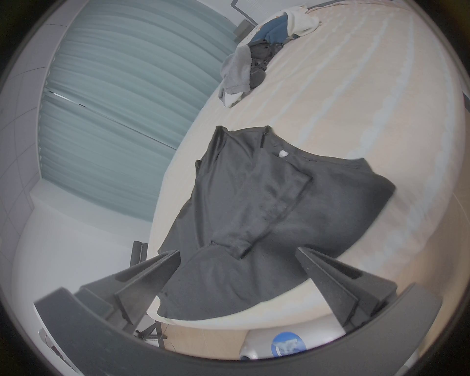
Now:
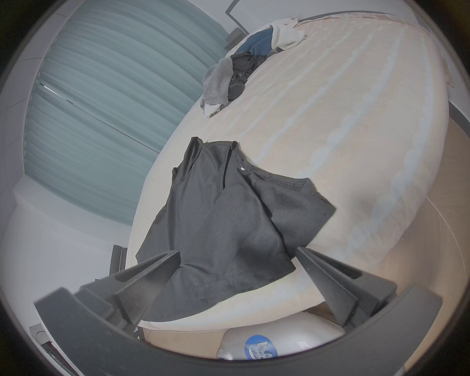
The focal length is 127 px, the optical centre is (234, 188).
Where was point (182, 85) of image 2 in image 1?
[194, 80]
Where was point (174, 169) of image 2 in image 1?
[197, 161]
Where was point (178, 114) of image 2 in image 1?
[191, 110]
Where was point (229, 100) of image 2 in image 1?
[251, 87]
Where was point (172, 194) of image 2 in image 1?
[197, 187]
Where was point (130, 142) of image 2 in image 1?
[146, 140]
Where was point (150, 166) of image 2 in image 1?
[167, 163]
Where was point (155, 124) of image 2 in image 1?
[170, 121]
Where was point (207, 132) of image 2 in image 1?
[231, 121]
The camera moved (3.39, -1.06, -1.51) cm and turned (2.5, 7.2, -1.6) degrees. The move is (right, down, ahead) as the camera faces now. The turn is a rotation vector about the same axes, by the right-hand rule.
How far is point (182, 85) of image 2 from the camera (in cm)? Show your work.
Match in image 1: (194, 80)
Lens distortion: too large to triangulate
Depth ~ 115.2 cm
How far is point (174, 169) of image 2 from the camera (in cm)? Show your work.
Match in image 1: (197, 161)
Lens distortion: small
With the camera's turn undone = (197, 161) rotated by (-2.5, -7.2, 1.6) degrees = (180, 164)
Disparity in x = 180 - 174 = 6 px, too small to triangulate
Depth ~ 41.2 cm
